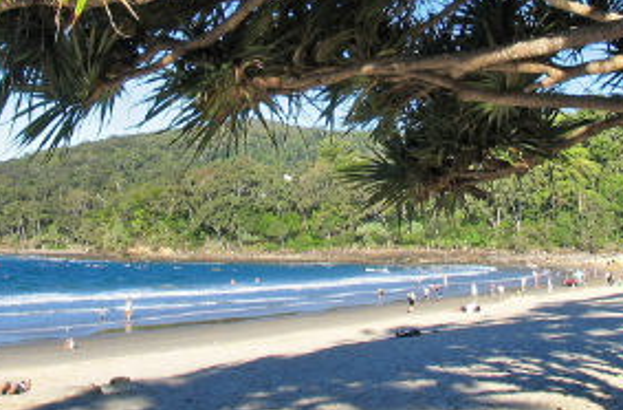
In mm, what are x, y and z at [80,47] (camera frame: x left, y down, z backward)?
(1035, -707, -4940)

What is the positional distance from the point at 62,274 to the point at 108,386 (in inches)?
2673

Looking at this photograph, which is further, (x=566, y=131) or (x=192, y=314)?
(x=192, y=314)

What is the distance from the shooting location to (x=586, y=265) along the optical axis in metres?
75.0

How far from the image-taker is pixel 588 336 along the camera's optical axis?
1642cm

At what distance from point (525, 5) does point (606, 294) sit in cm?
3053

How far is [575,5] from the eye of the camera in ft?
17.5

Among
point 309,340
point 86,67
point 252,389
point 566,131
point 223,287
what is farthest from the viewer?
point 223,287

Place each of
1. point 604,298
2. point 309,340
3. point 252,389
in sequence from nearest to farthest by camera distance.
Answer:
point 252,389, point 309,340, point 604,298

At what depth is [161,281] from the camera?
70.3 metres

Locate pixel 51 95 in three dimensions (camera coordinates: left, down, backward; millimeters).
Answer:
(1234, -520, -5258)

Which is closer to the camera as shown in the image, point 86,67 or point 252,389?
point 86,67

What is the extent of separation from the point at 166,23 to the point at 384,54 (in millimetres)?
1155

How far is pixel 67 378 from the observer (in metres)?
16.0

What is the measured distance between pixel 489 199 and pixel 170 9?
154 inches

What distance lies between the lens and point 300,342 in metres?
22.0

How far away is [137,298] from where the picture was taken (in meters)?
46.4

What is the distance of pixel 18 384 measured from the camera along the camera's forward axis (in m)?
13.8

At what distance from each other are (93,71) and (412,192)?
9.68ft

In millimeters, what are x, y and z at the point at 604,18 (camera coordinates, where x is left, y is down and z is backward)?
(-1411, -896, -5255)

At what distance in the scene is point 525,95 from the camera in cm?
540

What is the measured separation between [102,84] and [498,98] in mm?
1919
